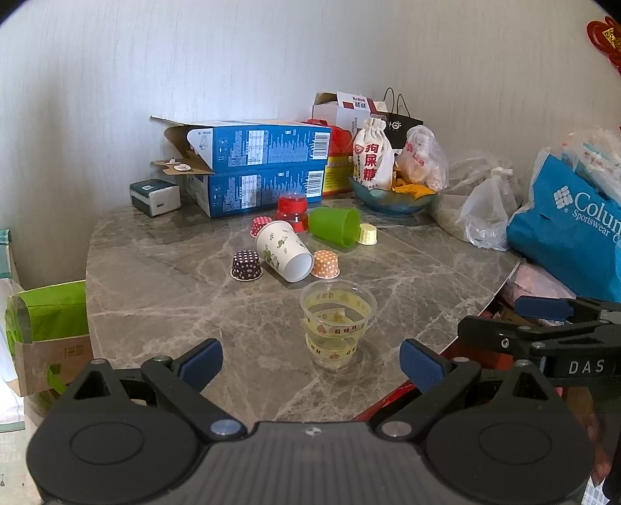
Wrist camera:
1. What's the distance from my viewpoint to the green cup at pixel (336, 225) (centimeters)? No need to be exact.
51 centimeters
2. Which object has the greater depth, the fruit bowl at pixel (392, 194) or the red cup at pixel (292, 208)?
the fruit bowl
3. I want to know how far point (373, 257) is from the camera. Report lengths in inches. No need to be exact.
20 inches
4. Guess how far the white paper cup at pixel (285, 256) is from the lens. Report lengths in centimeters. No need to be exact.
41 centimeters
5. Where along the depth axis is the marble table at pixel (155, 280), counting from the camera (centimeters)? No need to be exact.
40 centimeters
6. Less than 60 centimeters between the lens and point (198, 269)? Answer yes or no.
yes
